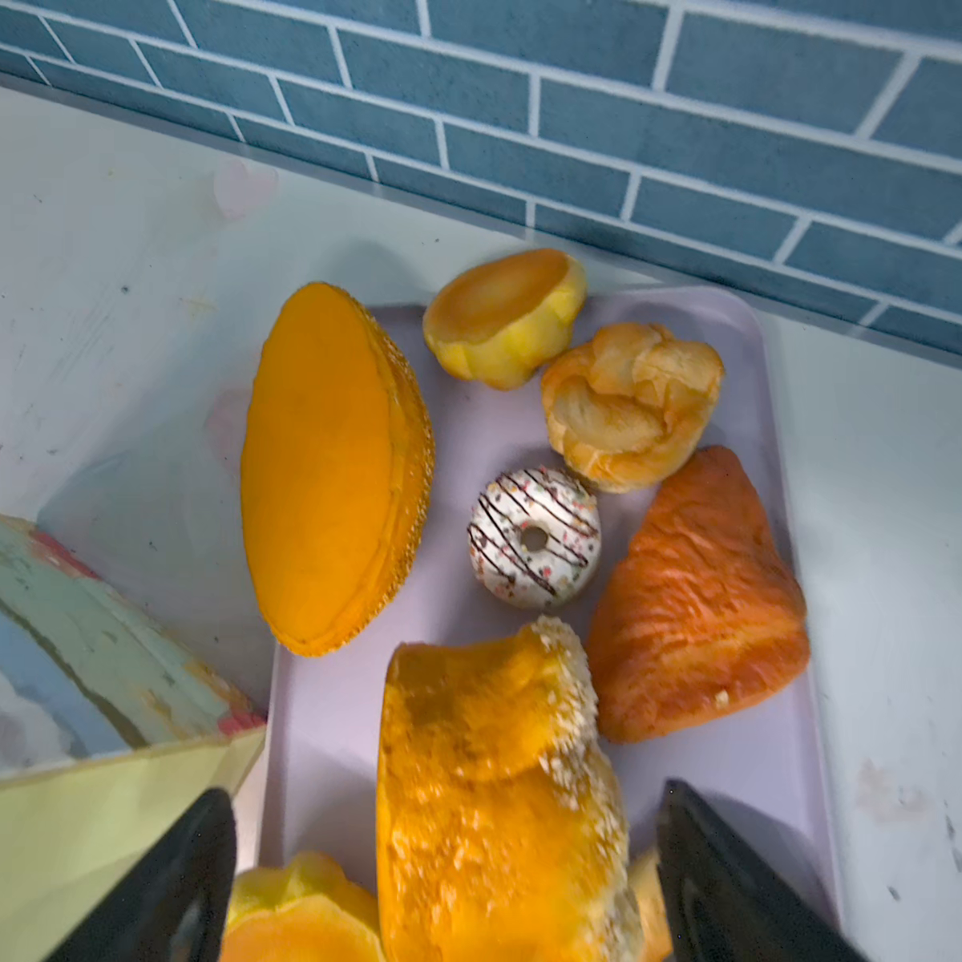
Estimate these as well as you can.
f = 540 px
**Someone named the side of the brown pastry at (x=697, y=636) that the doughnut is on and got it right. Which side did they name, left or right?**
Left

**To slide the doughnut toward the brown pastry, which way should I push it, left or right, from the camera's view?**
Right

